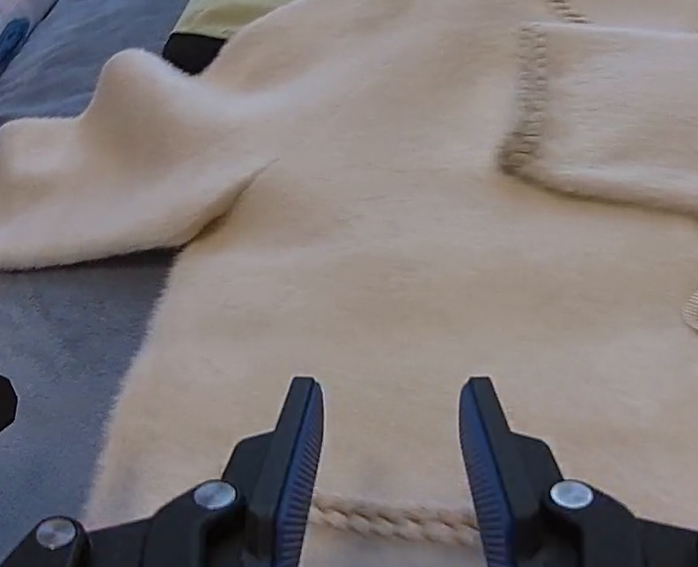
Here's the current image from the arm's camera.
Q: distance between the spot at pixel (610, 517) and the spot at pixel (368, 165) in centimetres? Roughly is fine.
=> 24 cm
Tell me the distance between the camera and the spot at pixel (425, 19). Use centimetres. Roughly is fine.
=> 33 cm
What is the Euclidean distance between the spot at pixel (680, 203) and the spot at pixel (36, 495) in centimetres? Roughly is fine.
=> 37 cm
